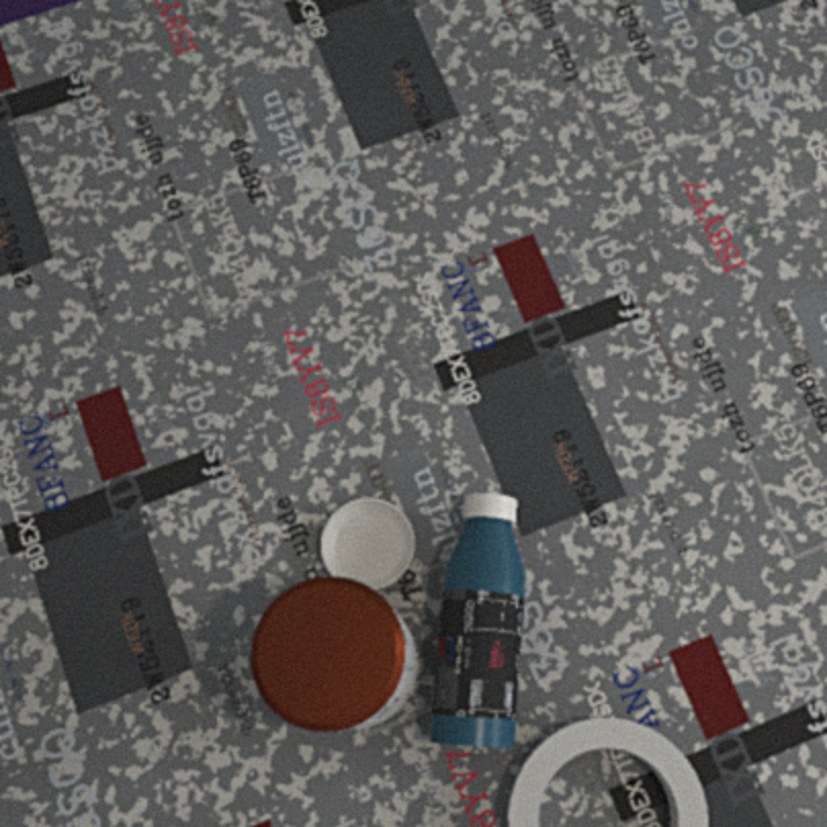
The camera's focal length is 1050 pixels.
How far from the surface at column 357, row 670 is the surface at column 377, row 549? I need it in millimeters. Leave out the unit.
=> 131
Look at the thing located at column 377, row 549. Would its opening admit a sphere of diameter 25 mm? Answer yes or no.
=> yes
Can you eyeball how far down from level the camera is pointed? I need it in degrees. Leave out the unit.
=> 73
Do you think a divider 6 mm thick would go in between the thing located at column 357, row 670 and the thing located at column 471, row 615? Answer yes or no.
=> yes
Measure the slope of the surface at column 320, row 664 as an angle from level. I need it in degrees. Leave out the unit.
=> 0
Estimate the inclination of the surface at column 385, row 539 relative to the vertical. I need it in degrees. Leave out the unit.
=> 90
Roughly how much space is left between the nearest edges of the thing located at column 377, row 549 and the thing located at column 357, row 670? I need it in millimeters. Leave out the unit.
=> 5
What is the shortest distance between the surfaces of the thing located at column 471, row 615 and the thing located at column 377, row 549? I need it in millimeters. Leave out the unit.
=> 23
